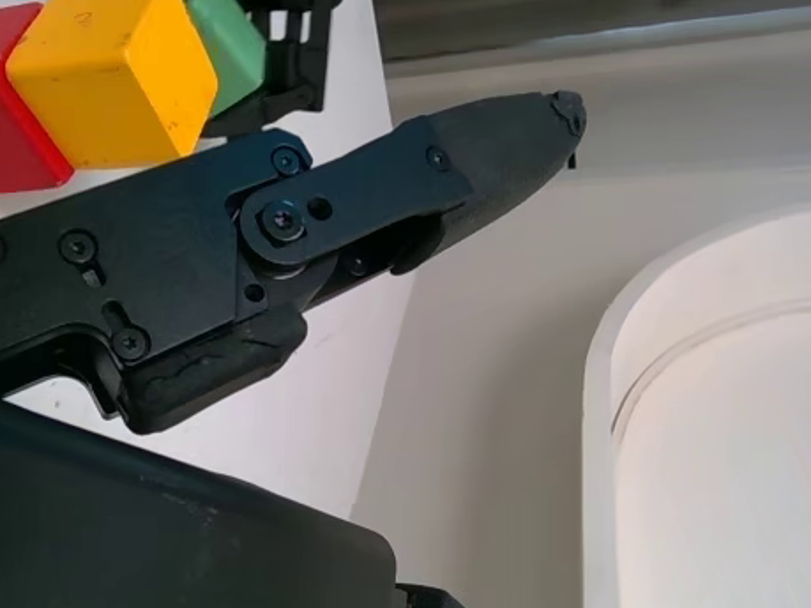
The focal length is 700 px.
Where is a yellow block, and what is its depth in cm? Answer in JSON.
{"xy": [112, 69], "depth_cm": 22.5}
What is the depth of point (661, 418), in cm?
76.4
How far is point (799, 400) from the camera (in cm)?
73.4
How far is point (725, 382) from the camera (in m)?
0.773
